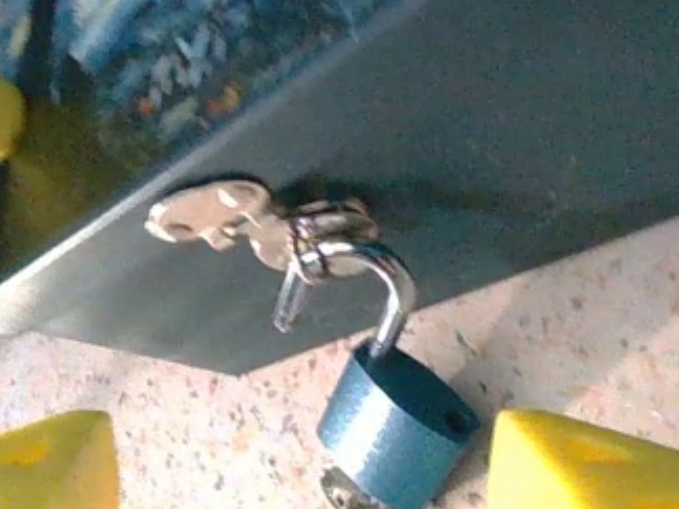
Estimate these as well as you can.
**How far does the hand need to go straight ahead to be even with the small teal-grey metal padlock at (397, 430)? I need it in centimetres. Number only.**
3.4

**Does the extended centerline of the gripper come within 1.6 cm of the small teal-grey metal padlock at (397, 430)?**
no

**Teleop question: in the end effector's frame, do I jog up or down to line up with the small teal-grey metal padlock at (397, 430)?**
down

